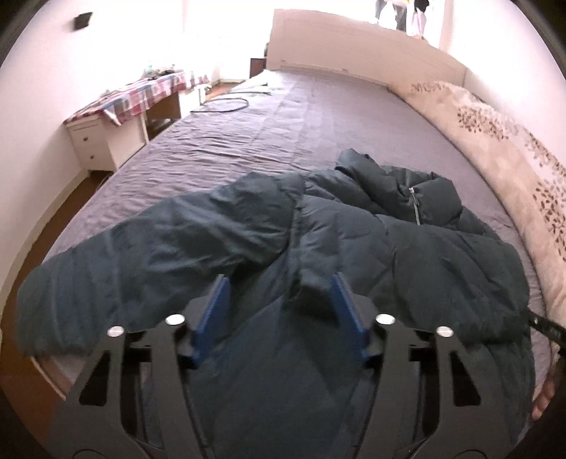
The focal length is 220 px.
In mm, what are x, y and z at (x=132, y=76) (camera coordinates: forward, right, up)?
(1205, -1283, 1300)

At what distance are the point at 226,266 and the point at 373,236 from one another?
146 mm

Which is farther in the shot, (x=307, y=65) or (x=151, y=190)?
(x=307, y=65)

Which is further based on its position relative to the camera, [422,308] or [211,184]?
[211,184]

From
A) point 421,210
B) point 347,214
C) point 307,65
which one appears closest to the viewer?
point 347,214

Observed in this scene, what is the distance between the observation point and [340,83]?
114.6cm

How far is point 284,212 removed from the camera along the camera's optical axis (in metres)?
0.24

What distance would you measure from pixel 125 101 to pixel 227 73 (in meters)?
2.76

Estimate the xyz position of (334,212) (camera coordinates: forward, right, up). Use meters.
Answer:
(0.225, 0.059, 0.014)

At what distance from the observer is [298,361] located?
0.460 ft

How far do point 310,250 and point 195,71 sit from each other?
1.98 m

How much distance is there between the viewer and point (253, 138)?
44.6 cm

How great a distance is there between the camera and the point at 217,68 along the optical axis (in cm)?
281.6

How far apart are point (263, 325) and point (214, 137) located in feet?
1.39

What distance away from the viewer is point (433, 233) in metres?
0.24

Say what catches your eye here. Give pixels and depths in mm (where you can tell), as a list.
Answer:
- dark cable [247,104]
- dark teal puffer jacket [318,247]: 198 mm
- checked cloth [134,95]: 897 mm

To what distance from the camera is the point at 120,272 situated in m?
0.18

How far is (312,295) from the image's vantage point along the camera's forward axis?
0.17 m
